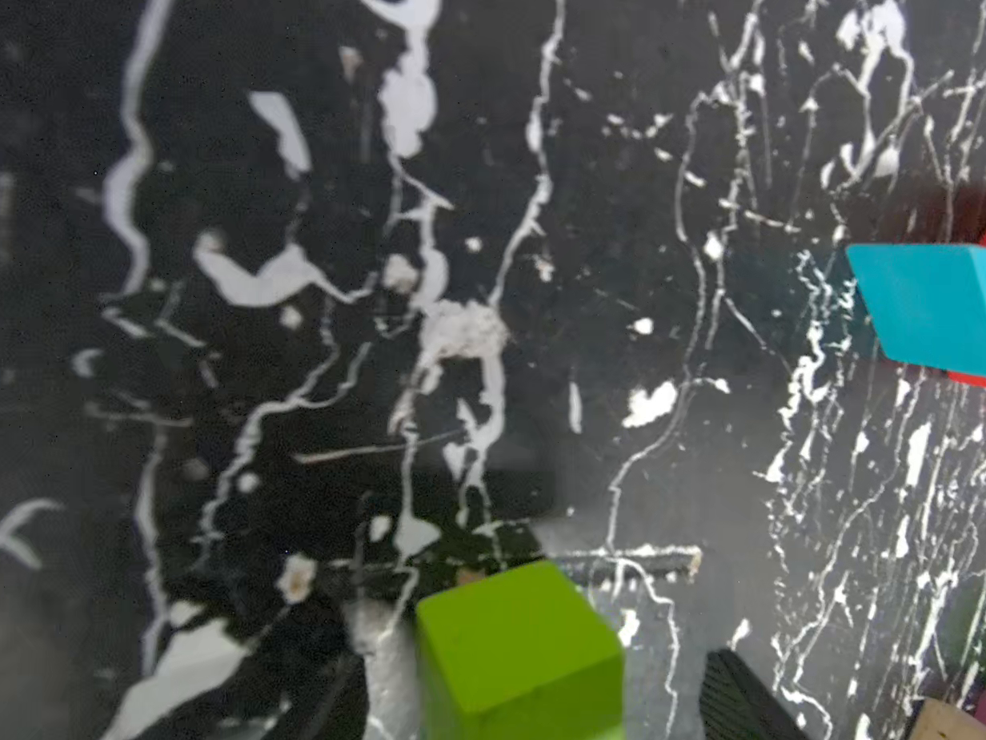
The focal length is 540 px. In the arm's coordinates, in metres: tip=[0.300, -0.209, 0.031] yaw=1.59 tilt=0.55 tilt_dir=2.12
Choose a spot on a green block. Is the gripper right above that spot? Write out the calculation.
Green block: pixel (518, 705)
Spot straight below the gripper: (537, 683)
Error right in the image: about -0.009 m
Error up in the image: about 0.008 m (measured parallel to the ground, though from here the point appears below the landing spot)
Image right, in the arm's axes = (cos(yaw), sin(yaw)) = (cos(1.59), sin(1.59)) = (-0.019, 1.000)
Image up, in the arm's axes = (-sin(yaw), cos(yaw)) = (-1.000, -0.019)
Move = error right * image right + error up * image up = -0.009 * (-0.019, 1.000) + 0.008 * (-1.000, -0.019) = (-0.008, -0.009) m
Goal = tip + move = (0.300, -0.209) + (-0.008, -0.009) = (0.292, -0.218) m
Length of the move = sqrt((-0.008)^2 + (-0.009)^2) = 0.012 m
Lined up (within 0.02 m)? 0.012 < 0.02, so yes
